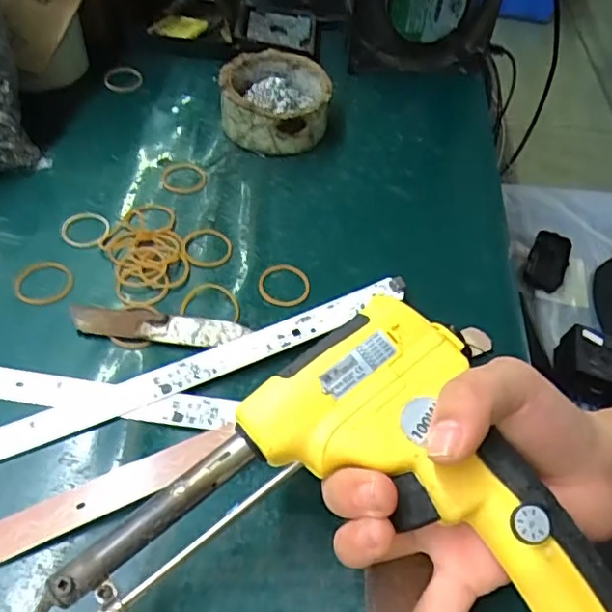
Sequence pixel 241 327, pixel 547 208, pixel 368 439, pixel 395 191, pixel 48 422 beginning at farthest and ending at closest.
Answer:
pixel 547 208, pixel 395 191, pixel 241 327, pixel 48 422, pixel 368 439

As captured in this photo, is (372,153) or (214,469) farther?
(372,153)

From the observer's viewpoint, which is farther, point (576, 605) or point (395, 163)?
point (395, 163)

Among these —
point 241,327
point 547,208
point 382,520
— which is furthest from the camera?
point 547,208

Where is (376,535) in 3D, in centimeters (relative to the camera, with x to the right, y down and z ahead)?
(2.4, 7.7, 19.7)

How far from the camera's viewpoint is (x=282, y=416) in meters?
0.222

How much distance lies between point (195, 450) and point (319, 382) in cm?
8.5

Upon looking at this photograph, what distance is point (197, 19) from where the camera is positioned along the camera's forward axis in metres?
0.542

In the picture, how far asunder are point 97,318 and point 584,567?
0.261m

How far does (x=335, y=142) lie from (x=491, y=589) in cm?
33.2

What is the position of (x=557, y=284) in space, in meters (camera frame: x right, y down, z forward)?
(0.369, -0.032, 0.865)

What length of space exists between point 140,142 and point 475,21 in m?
0.293

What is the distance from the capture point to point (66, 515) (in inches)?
10.09

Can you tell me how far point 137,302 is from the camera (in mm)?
338

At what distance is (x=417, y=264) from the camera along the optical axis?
0.374m

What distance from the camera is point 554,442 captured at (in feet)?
0.741

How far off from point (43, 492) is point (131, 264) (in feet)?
0.466

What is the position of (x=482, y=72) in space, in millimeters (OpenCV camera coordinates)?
(157, -207, 524)

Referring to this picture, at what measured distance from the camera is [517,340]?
34.5cm

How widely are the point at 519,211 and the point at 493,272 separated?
1.977ft

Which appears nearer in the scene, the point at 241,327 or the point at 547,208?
the point at 241,327

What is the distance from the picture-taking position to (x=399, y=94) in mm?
514

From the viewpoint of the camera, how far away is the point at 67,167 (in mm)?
419
